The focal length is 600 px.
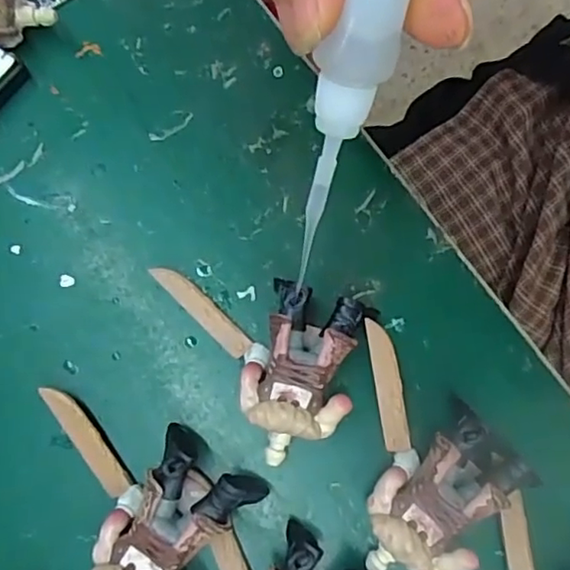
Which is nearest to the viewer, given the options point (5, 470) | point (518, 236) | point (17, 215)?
point (5, 470)

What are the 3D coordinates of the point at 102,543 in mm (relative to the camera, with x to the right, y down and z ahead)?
(-58, 82, 194)

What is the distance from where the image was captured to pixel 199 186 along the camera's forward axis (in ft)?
0.772

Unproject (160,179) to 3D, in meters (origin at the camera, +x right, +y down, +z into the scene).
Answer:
(-0.048, -0.041, 0.235)

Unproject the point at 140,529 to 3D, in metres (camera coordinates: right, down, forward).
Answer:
(-0.045, 0.076, 0.189)

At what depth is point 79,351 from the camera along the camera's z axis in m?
0.222

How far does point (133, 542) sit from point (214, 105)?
0.529ft

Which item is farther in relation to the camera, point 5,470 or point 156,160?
point 156,160

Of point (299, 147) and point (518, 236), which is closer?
point (299, 147)

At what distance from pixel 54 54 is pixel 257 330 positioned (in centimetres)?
14.0

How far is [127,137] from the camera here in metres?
0.239

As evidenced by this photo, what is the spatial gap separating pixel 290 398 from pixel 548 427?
0.091m

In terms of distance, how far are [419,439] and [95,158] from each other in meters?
0.161

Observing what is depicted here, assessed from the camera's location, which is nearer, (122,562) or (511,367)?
(122,562)

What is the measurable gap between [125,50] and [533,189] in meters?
0.243

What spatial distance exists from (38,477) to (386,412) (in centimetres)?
12.2

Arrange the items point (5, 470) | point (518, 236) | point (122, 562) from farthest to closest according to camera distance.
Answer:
point (518, 236) > point (5, 470) > point (122, 562)

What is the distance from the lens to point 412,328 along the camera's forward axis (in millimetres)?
220

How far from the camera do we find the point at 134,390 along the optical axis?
21.9cm

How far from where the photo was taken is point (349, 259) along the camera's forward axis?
0.225 metres

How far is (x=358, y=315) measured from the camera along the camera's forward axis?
20.8 cm

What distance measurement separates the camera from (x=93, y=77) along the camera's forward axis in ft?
0.807

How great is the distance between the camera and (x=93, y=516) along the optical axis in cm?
20.9
